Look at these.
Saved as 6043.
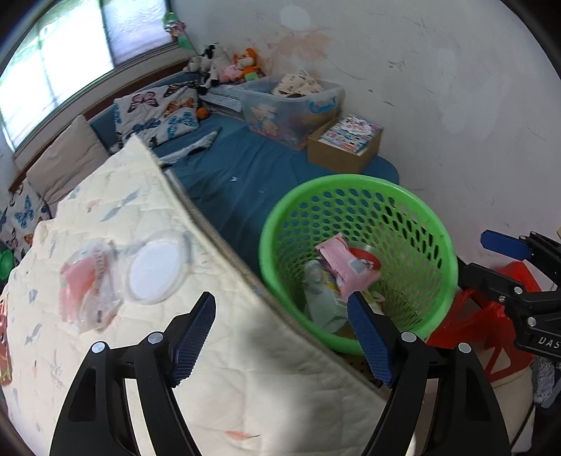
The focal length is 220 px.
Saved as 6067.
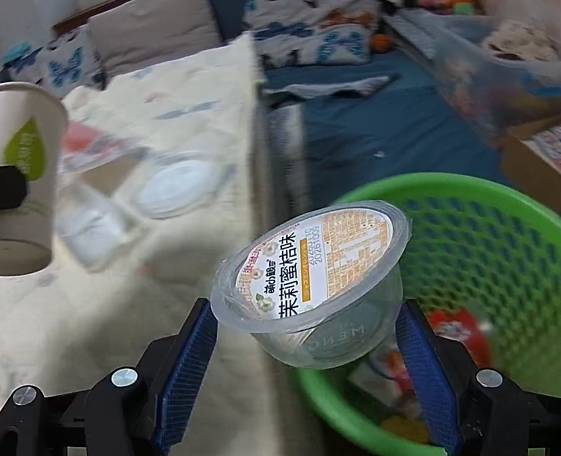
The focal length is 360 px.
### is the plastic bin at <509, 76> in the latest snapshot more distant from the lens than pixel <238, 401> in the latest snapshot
Yes

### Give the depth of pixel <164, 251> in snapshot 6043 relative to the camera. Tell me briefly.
The depth is 22.6 cm.

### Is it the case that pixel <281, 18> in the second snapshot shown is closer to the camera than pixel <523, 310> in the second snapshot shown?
No

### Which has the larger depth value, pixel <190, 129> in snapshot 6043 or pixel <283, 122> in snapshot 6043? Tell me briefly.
That's pixel <190, 129> in snapshot 6043.

